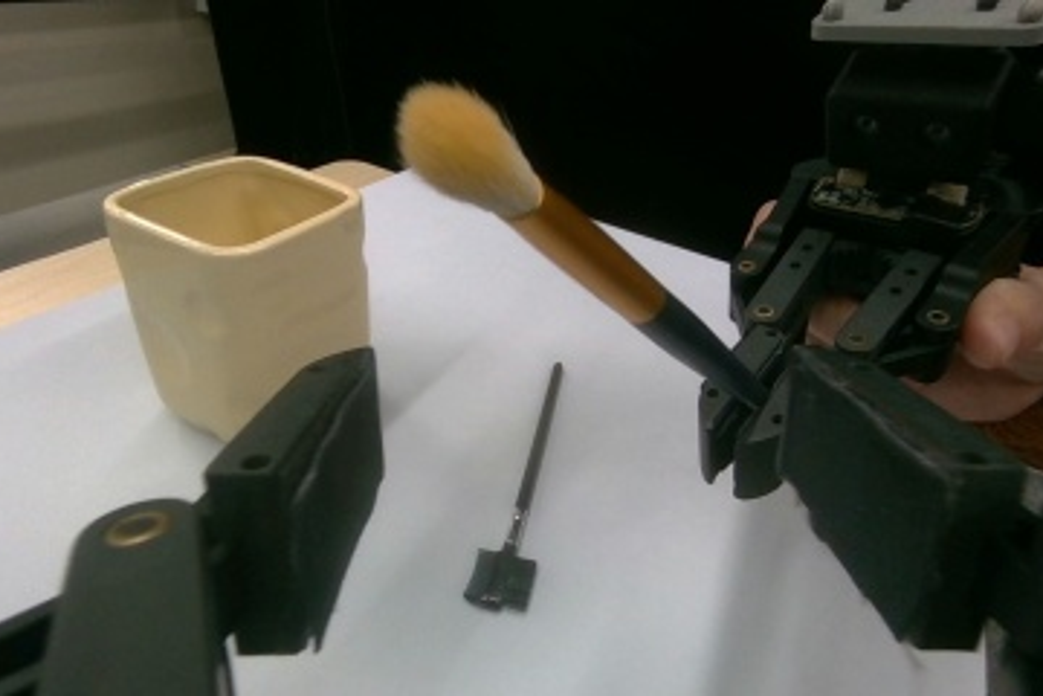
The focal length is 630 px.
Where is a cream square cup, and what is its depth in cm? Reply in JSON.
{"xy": [233, 230], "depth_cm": 30.9}
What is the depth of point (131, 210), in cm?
25.9
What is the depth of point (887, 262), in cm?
19.4
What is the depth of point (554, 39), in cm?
93.5
